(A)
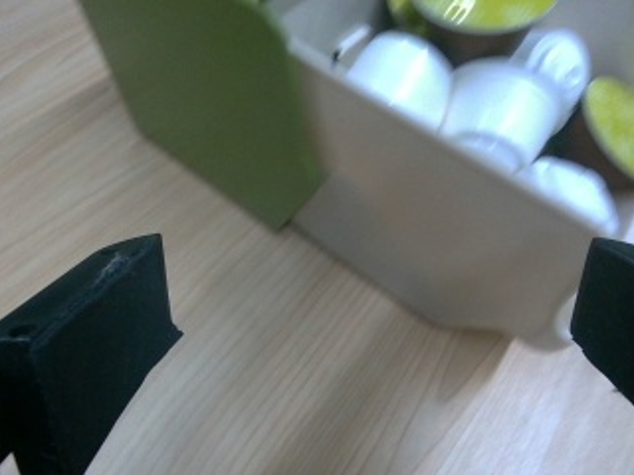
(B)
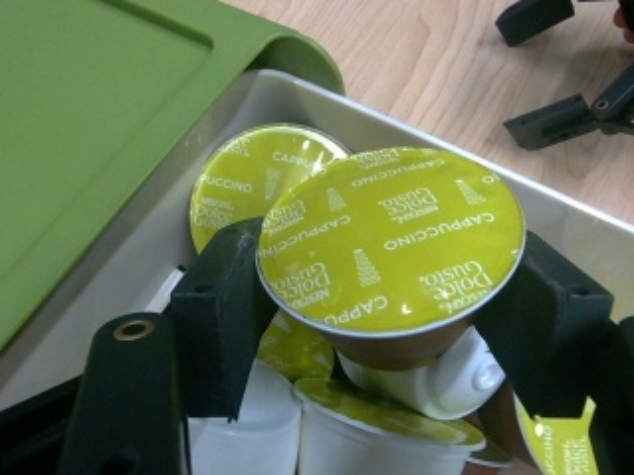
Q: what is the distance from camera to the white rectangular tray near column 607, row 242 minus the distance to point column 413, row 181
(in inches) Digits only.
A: 0.8
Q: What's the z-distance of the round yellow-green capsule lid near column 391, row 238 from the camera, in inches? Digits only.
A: 3.0
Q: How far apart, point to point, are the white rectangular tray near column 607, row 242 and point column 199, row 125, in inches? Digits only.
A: 4.2
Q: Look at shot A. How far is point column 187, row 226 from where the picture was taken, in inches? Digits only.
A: 9.4
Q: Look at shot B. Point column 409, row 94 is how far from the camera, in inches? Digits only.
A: 10.4
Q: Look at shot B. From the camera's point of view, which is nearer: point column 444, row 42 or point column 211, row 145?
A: point column 211, row 145
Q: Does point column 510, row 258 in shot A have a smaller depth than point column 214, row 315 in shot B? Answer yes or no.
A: No
